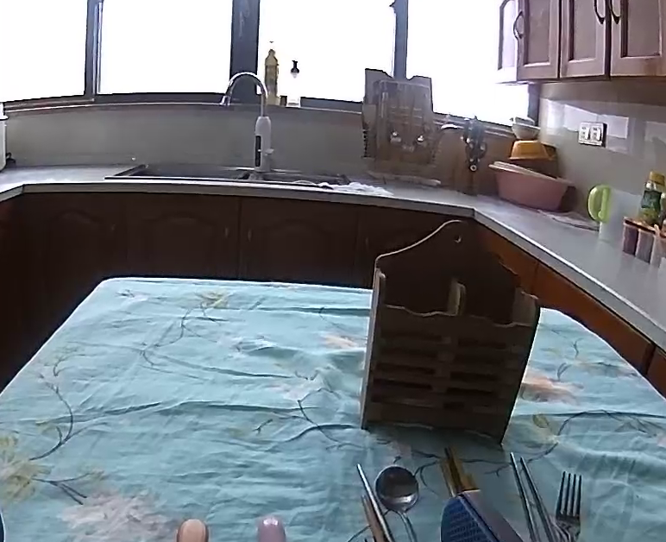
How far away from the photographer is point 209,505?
14.79 inches

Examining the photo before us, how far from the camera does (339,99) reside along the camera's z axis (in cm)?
229.1

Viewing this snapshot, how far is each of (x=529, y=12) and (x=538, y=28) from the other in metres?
0.119

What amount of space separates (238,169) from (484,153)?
3.586ft

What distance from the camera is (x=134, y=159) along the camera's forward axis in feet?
7.298

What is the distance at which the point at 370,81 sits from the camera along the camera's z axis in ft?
7.265

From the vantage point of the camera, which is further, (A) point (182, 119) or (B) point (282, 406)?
(A) point (182, 119)

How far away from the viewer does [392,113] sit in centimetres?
225.6

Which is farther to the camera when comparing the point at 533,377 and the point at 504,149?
the point at 504,149

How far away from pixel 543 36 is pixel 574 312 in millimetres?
1303

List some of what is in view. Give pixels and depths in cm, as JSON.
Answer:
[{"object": "blue floral cloth", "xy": [216, 410], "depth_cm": 50.7}]

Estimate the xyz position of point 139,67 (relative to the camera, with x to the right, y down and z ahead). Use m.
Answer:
(-0.816, -0.937, 2.163)

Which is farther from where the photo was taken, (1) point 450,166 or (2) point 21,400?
(1) point 450,166

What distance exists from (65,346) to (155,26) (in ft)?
6.513

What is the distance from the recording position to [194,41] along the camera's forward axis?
2168mm

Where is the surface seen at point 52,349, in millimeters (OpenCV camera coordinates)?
(-338, 91, 577)

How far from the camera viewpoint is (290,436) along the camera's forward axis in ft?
1.585

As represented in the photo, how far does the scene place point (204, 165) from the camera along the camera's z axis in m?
2.230
